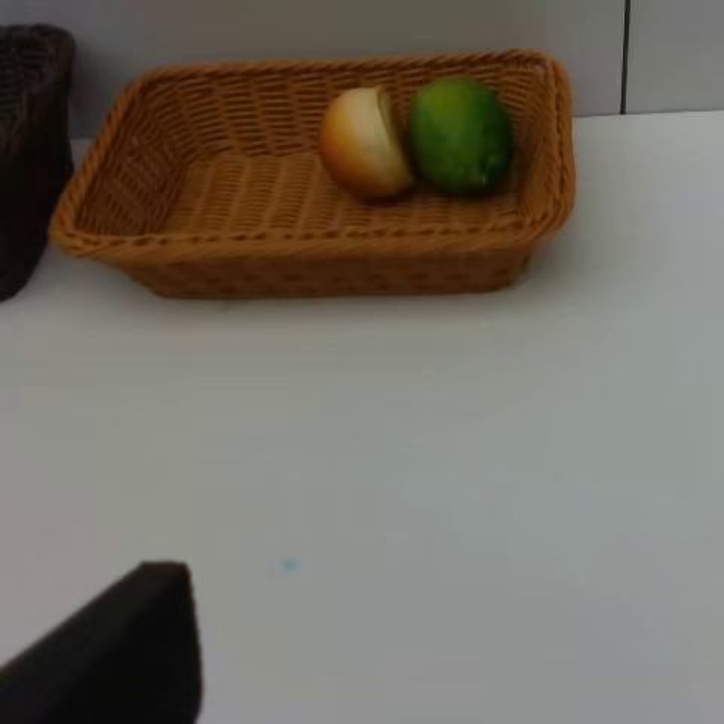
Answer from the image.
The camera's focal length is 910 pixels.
In the direction the fingers point, how far is the green fruit ahead of the jaws (inches)? Roughly is fine.
17
